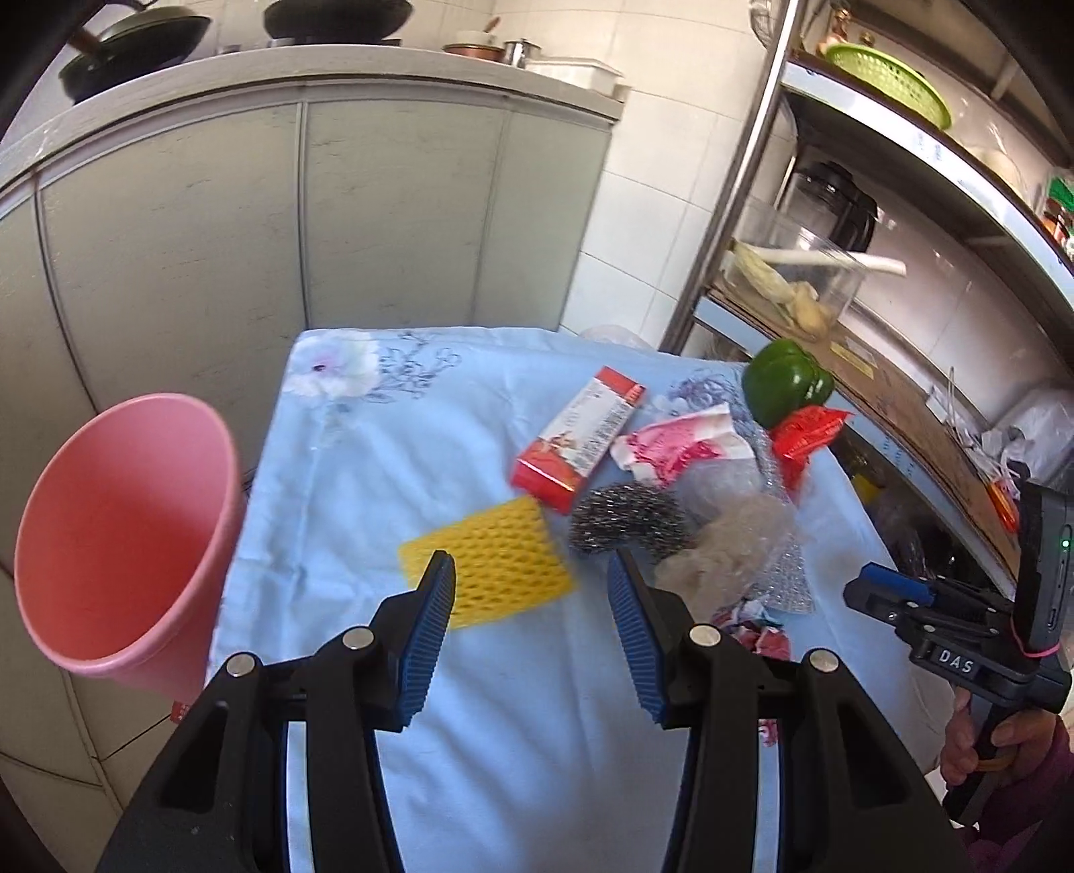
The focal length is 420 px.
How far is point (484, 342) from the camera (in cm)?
33.8
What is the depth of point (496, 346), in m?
0.34
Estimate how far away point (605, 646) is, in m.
0.20
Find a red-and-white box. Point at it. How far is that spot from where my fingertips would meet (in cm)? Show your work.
Where the fingertips would meet: pixel (534, 564), depth ~ 13.1 cm
Red-and-white box: pixel (557, 465), depth ~ 24.2 cm
Forward = object depth - fingertip depth = 24.2 - 13.1 = 11.1 cm
Right of the fingertips ~ 1.3 cm
Down from the fingertips ~ -2.9 cm
Straight-line distance = sqrt(forward**2 + right**2 + down**2) = sqrt(11.1**2 + 1.3**2 + (-2.9)**2) = 11.5 cm
